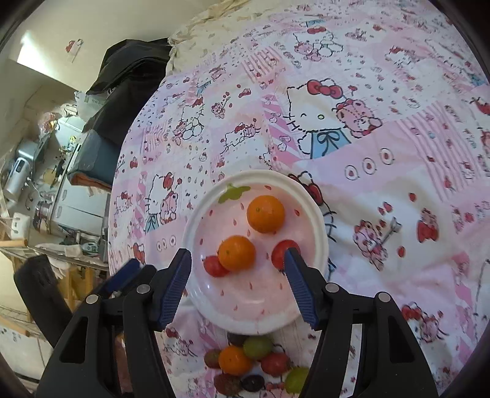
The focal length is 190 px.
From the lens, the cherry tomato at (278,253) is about 18.9 centimeters away.
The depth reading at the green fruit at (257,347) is 16.1 centimeters.
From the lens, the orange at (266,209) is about 20.2 centimeters away.
